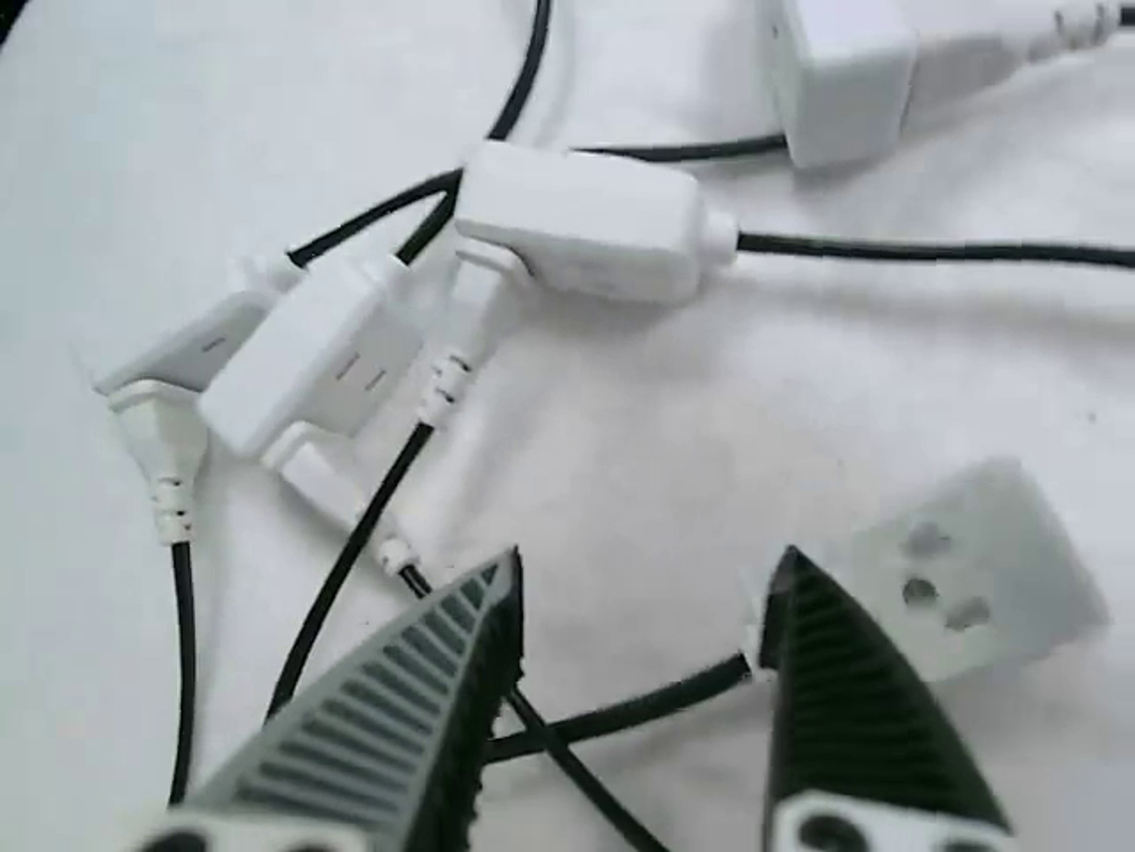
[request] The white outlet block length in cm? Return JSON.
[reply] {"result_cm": 5.1}
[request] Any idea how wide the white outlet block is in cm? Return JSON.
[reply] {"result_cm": 2.6}
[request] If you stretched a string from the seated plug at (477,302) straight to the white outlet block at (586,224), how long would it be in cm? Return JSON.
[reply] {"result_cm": 2.6}
